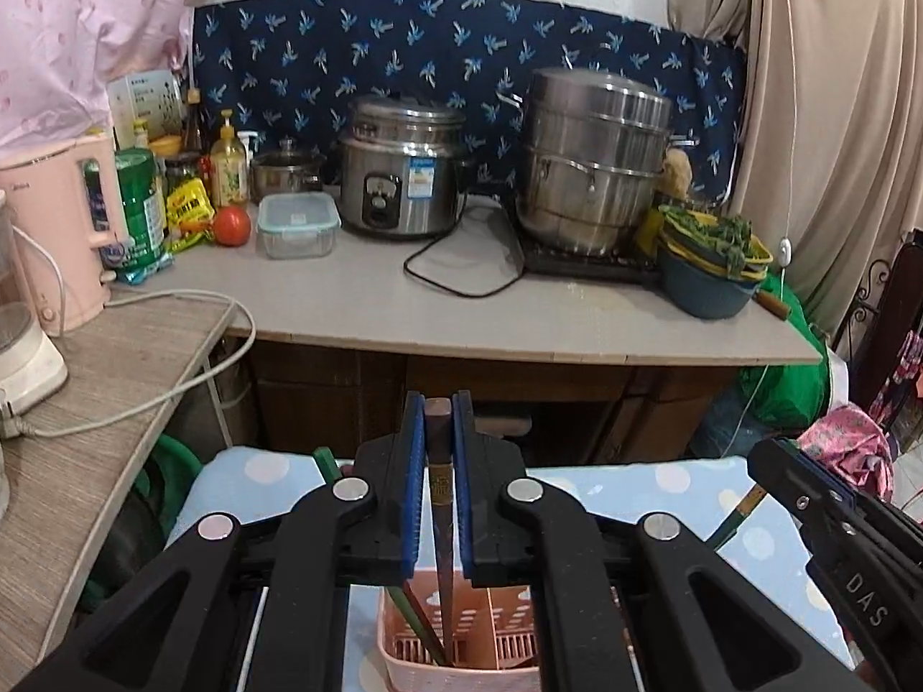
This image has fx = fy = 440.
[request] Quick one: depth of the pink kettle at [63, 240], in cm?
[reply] Approximately 42.2 cm.
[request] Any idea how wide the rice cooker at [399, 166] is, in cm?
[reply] My estimate is 22.9 cm.
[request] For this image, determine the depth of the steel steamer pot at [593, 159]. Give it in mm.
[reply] 694 mm.
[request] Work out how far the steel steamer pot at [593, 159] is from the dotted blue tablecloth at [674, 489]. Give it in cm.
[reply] My estimate is 52.7 cm.
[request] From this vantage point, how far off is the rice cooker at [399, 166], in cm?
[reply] Around 77.8 cm.
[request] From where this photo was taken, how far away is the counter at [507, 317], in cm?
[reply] About 66.9 cm from the camera.
